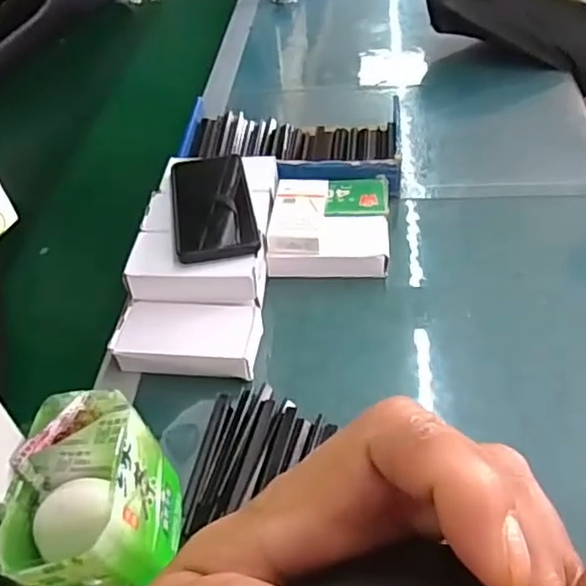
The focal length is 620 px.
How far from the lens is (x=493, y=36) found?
0.963 m

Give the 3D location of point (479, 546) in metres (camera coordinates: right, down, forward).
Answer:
(0.035, 0.047, 0.116)

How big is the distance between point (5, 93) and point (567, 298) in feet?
3.035

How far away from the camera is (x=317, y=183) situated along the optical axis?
2.216ft

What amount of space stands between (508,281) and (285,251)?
22.9 centimetres

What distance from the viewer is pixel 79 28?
1169 millimetres

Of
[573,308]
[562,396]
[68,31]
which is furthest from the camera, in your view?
[68,31]

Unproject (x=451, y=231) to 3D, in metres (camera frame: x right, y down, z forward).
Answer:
(0.176, -0.069, 0.686)

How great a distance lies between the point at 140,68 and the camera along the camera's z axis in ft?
3.661

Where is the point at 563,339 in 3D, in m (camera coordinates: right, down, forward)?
(0.247, 0.043, 0.565)

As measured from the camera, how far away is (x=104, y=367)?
1.891ft

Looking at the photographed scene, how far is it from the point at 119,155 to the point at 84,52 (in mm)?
334

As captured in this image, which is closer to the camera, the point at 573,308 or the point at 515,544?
the point at 515,544

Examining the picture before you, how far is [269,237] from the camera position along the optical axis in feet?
2.021

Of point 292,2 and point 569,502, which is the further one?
point 292,2

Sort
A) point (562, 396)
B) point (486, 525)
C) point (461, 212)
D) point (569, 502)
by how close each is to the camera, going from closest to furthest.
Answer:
point (486, 525)
point (569, 502)
point (562, 396)
point (461, 212)

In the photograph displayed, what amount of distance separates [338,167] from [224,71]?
414 millimetres

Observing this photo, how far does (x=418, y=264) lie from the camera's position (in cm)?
66.4

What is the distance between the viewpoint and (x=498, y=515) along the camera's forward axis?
4.59 inches

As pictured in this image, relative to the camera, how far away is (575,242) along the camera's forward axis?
25.06 inches

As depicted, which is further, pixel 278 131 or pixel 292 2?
pixel 292 2

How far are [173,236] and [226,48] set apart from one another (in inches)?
23.83

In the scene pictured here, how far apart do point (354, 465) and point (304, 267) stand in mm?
505
